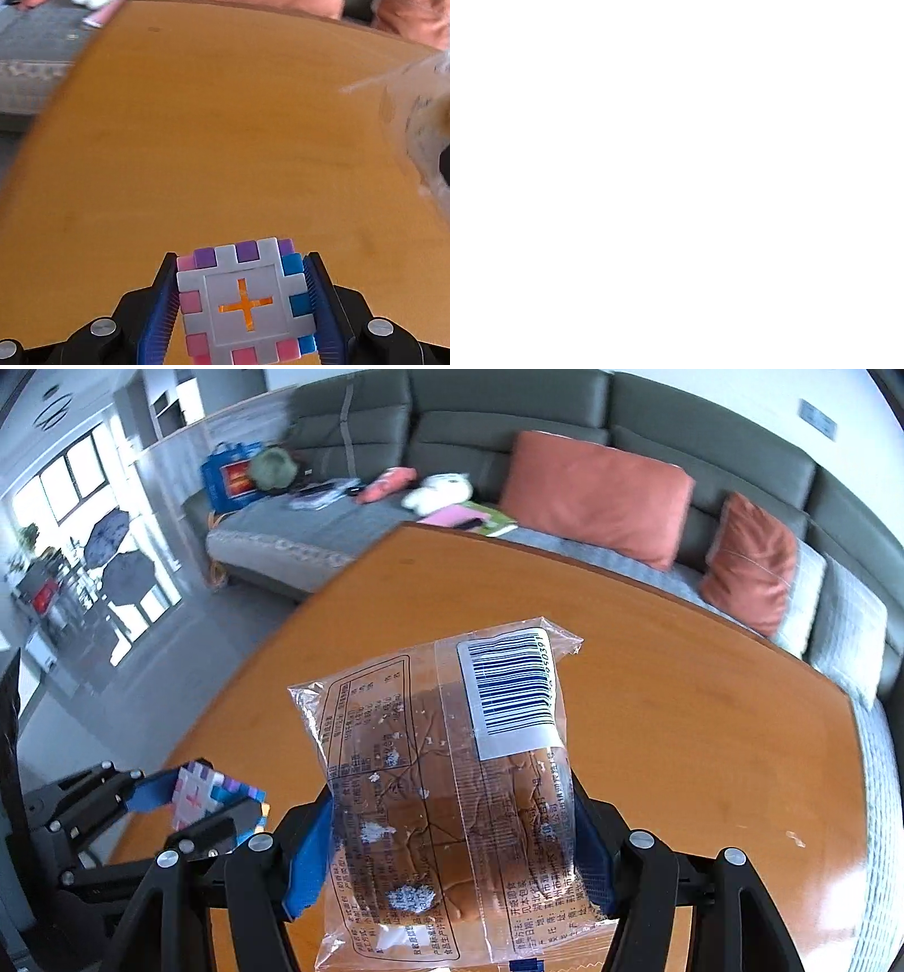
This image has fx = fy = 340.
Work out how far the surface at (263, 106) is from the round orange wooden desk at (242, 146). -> 5.4 centimeters.
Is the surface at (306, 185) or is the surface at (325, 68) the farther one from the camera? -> The surface at (325, 68).
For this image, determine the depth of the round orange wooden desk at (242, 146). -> 26.5 centimeters.
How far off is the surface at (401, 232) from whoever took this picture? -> 23.0 centimeters.
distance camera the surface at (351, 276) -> 20.8 centimeters.
